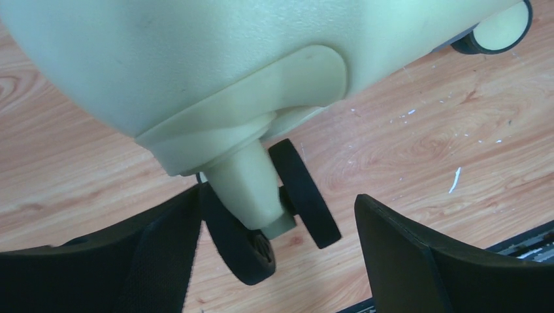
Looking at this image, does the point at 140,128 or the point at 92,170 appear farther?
the point at 92,170

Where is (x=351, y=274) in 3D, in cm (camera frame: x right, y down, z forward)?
(8.6, 14.4, 34.9)

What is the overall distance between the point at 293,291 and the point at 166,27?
332 mm

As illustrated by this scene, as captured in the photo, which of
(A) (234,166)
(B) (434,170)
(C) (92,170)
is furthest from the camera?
(B) (434,170)

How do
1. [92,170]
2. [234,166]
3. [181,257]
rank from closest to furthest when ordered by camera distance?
[234,166]
[181,257]
[92,170]

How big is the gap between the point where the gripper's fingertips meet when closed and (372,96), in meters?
0.21

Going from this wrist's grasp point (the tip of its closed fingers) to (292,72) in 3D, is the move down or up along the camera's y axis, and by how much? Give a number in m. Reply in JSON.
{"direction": "up", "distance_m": 0.047}

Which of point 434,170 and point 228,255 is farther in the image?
point 434,170

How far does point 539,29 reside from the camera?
1.052 feet

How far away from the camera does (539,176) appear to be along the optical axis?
36.0 centimetres

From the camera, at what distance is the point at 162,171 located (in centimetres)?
29.1

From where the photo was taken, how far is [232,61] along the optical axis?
3.37 inches

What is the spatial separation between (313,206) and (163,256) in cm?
6.4

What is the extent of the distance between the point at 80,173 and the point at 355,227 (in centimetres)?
30.3

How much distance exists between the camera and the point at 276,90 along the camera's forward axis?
0.309 ft

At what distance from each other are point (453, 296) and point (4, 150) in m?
0.37

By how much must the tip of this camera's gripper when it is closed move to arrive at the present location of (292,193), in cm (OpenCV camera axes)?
(0.5, -0.4, -2.5)

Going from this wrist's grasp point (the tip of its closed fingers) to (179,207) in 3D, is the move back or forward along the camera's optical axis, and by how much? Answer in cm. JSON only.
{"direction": "back", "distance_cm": 2.6}

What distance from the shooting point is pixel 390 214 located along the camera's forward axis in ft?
0.37

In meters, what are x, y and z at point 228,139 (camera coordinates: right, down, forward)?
(-0.019, -0.007, 0.100)

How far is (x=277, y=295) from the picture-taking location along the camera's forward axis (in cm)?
34.0

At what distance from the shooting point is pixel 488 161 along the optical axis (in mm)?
345

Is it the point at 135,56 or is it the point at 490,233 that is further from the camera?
the point at 490,233

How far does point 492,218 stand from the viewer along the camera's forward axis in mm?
362

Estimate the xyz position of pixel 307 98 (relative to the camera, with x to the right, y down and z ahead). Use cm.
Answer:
(0.9, -2.2, 9.9)

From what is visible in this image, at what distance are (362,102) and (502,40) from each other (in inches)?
5.50

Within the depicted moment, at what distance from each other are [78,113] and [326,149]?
253 mm
